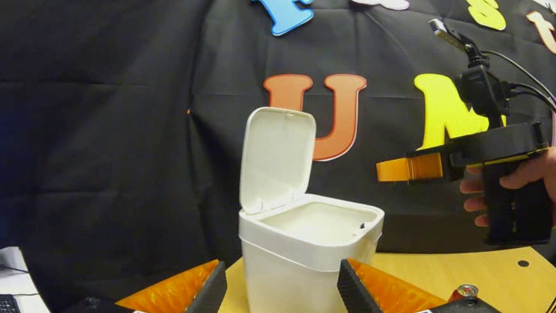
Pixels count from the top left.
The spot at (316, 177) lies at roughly 69.5 cm from the camera.
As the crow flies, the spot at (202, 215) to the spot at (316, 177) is 44.5 cm.
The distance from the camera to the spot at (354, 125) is 65.6 cm.
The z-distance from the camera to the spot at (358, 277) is 11.0 cm.
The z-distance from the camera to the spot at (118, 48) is 53.5 cm.
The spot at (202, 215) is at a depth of 81.7 cm.
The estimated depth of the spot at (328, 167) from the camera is 68.4 cm.
